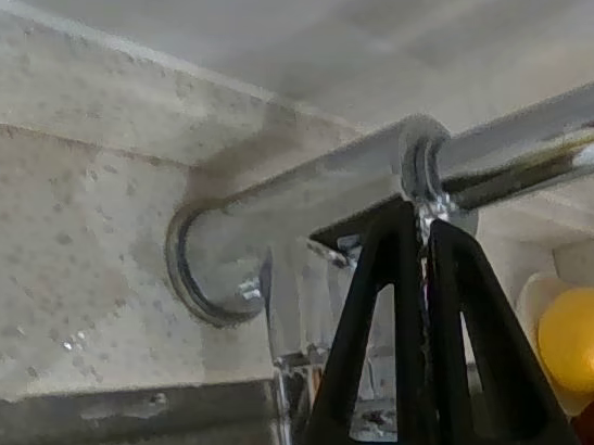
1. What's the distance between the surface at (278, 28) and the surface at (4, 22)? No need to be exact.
The distance is about 3 inches.
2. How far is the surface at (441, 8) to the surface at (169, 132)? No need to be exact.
Looks like 4 inches.
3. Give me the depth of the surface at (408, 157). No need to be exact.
Somewhere near 9 inches.
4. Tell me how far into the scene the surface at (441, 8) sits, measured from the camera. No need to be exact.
9 inches from the camera.
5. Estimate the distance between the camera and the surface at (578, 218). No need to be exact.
I'd say 20 inches.
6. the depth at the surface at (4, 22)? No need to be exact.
I'd estimate 8 inches.
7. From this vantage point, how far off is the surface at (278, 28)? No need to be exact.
9 inches.
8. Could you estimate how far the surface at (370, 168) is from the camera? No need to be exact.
Estimated at 9 inches.
